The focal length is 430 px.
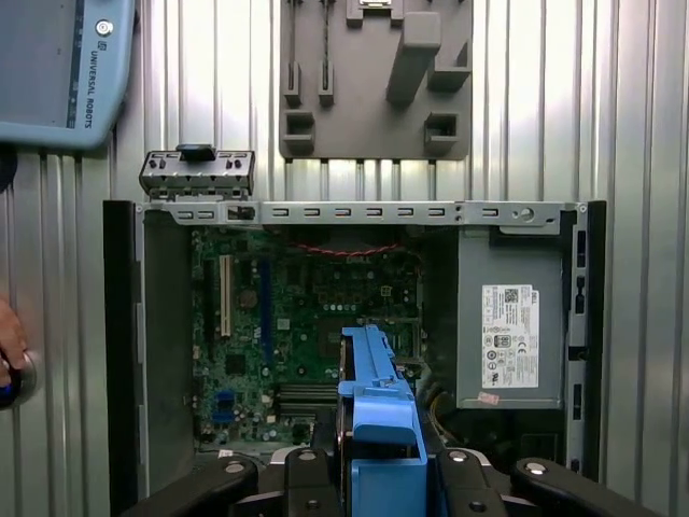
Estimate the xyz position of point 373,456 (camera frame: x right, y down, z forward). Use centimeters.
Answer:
(0.8, 5.3, 11.7)

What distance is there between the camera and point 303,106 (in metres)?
0.461

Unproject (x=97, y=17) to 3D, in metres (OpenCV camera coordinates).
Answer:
(-0.254, -0.254, 0.433)

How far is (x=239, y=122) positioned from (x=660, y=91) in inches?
18.44

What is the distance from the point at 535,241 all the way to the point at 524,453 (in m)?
0.162

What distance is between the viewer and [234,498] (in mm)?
97

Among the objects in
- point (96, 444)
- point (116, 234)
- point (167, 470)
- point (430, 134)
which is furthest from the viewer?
point (96, 444)

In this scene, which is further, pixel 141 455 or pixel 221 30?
pixel 221 30

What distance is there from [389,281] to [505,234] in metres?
0.171

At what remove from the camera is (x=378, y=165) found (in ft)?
1.545

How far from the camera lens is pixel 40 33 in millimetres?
439

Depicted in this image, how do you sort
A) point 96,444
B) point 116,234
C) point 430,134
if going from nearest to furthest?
point 116,234
point 430,134
point 96,444

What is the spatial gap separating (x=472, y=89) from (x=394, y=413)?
43.8 cm

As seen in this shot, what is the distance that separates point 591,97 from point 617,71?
0.040 m

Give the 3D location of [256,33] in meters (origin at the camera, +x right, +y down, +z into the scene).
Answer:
(-0.097, -0.256, 0.469)

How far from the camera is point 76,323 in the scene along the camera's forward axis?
1.581 ft

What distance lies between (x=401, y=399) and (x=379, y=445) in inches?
0.61

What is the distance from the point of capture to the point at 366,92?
0.461 m

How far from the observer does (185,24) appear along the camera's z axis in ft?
1.539

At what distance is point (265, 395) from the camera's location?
0.446m

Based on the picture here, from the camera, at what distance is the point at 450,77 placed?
433mm

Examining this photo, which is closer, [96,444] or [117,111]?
[117,111]
